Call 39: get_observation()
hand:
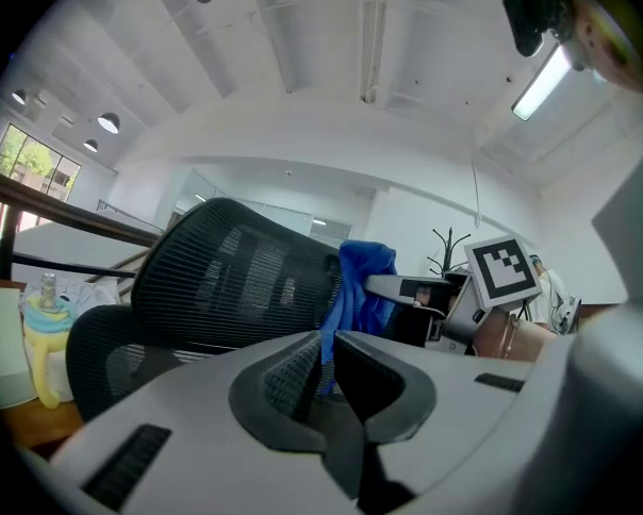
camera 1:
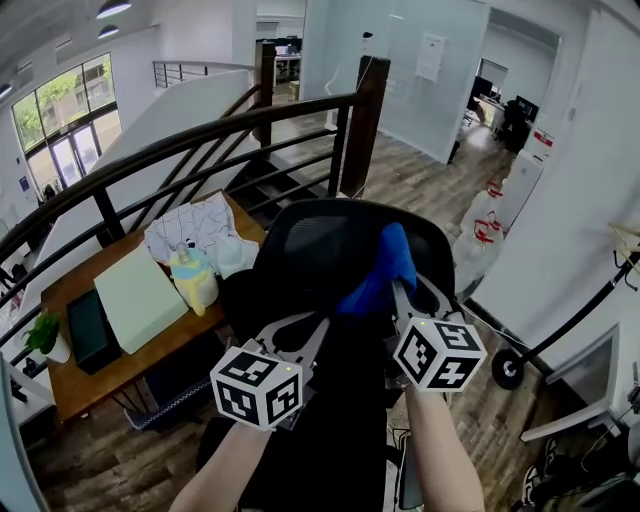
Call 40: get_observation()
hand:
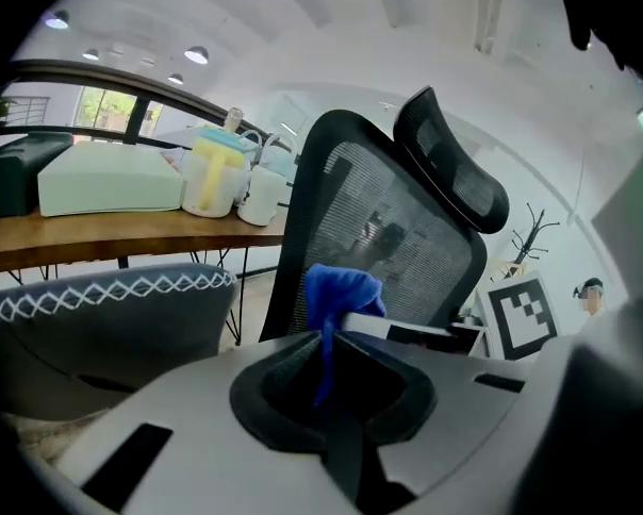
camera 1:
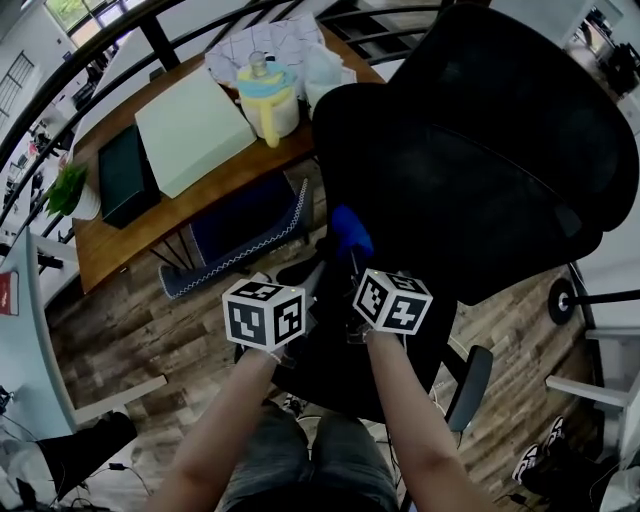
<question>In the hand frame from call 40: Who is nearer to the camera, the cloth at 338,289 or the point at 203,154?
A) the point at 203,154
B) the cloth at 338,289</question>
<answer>B</answer>
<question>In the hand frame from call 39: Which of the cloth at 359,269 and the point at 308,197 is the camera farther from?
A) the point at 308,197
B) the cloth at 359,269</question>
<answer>A</answer>
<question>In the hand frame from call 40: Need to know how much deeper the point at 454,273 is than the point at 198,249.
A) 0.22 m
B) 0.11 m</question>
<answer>B</answer>
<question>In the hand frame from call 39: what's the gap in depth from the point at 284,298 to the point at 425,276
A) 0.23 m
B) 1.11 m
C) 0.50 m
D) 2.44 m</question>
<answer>B</answer>
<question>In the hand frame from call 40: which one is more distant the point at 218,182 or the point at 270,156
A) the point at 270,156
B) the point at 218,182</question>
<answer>A</answer>
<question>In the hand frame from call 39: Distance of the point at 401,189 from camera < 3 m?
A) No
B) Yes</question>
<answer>B</answer>
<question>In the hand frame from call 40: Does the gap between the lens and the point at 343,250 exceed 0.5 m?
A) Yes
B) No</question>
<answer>B</answer>
